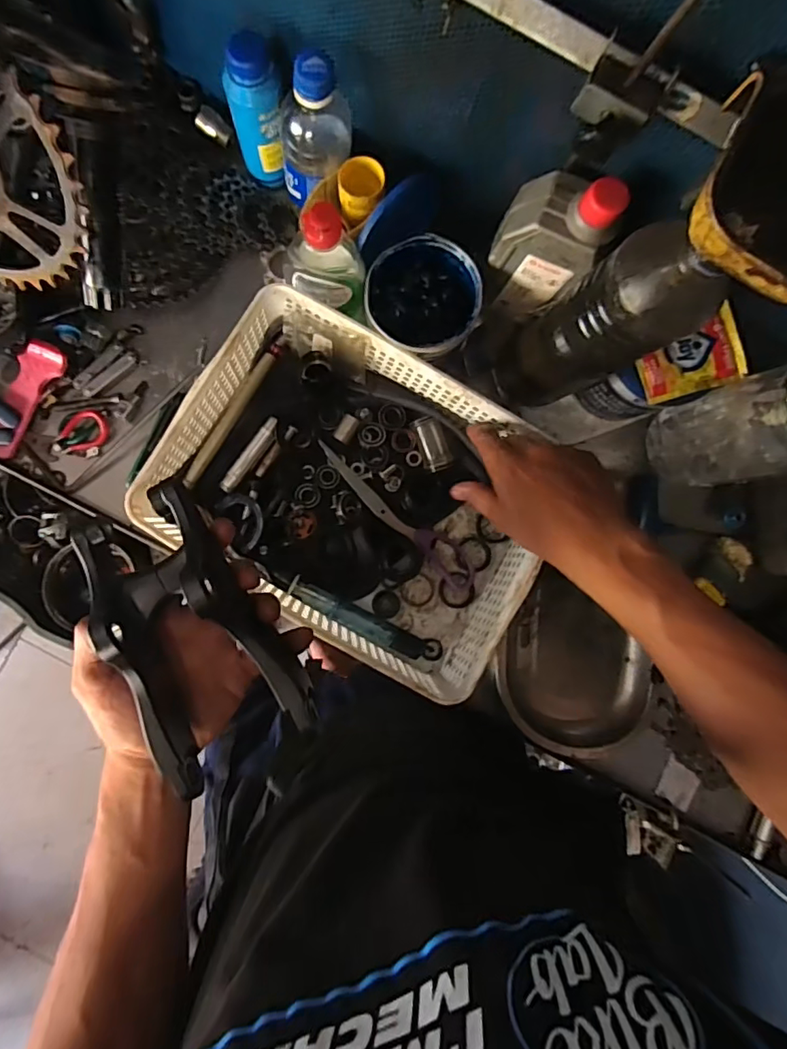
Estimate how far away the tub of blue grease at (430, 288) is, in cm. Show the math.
Edges: (427, 233), (427, 359)
Physical size ~ 11.7 cm
Size in pixels = 359 - 233 = 126 px
Focal length ~ 540 px
Distance = focal length * physical size / size in pixels = 540 * 11.7 / 126 = 50.1 cm
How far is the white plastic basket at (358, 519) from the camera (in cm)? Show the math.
Edges: (187, 391), (529, 592)
Physical size ~ 36.6 cm
Size in pixels = sqrt((529 - 187)**2 + (592 - 391)**2) = 397 px
Distance = focal length * physical size / size in pixels = 540 * 36.6 / 397 = 49.8 cm
